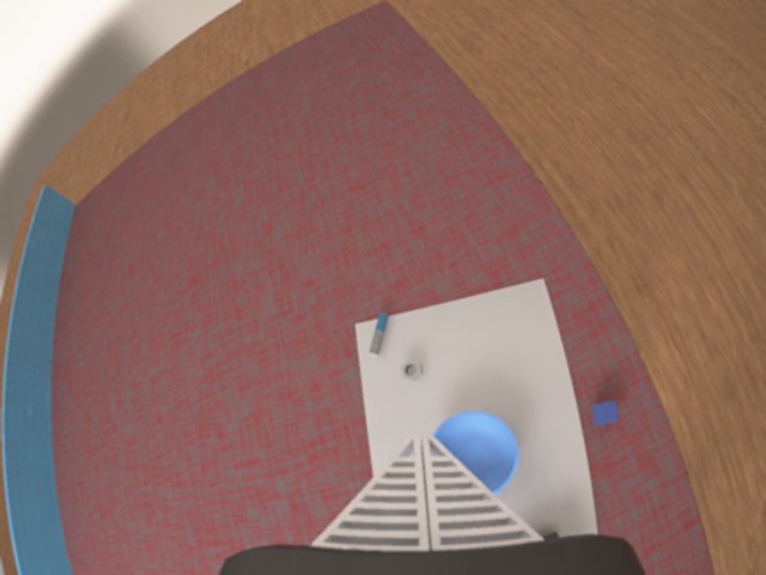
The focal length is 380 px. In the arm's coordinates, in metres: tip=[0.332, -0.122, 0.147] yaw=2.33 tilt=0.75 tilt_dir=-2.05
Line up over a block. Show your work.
Block: at (605, 412)
Going straight down, the gripper lands at: (476, 434)
Offset right in the picture ≈ 0.120 m
Offset up in the picture ≈ 0.010 m
Picture right, in the arm's axes = (cos(yaw), sin(yaw)) = (cos(2.33), sin(2.33)) = (-0.688, 0.725)
Picture up, in the arm's axes = (-sin(yaw), cos(yaw)) = (-0.725, -0.688)
Move = offset right × picture right + offset up × picture up = 0.120 × (-0.688, 0.725) + 0.010 × (-0.725, -0.688) = (-0.090, 0.080) m
Target = tip + move = (0.332, -0.122) + (-0.090, 0.080) = (0.242, -0.042) m
Length of the move = √((-0.090)² + 0.080²) = 0.120 m
Lined up already (within 0.02 m)? 0.120 ≥ 0.02, so no
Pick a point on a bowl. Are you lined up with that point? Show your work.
Bowl: at (481, 446)
Going straight down, the gripper lands at: (476, 434)
Offset right in the picture ≈ 0.005 m
Offset up in the picture ≈ -0.012 m
Picture right, in the arm's axes = (cos(yaw), sin(yaw)) = (cos(2.33), sin(2.33)) = (-0.688, 0.725)
Picture up, in the arm's axes = (-sin(yaw), cos(yaw)) = (-0.725, -0.688)
Move = offset right × picture right + offset up × picture up = 0.005 × (-0.688, 0.725) + (-0.012) × (-0.725, -0.688) = (0.005, 0.012) m
Target = tip + move = (0.332, -0.122) + (0.005, 0.012) = (0.337, -0.110) m
Length of the move = √(0.005² + 0.012²) = 0.013 m
Lined up (within 0.02 m)? 0.013 < 0.02, so yes
